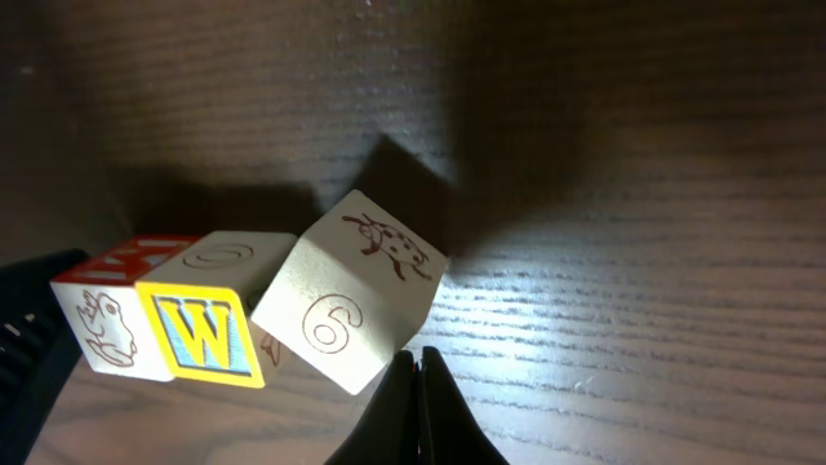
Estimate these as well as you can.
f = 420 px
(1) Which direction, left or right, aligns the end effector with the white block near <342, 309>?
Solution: Hmm, left.
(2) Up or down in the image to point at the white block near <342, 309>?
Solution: Up, in its own frame.
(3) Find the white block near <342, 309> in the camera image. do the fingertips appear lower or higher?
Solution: In the camera image, the fingertips appear lower than the white block near <342, 309>.
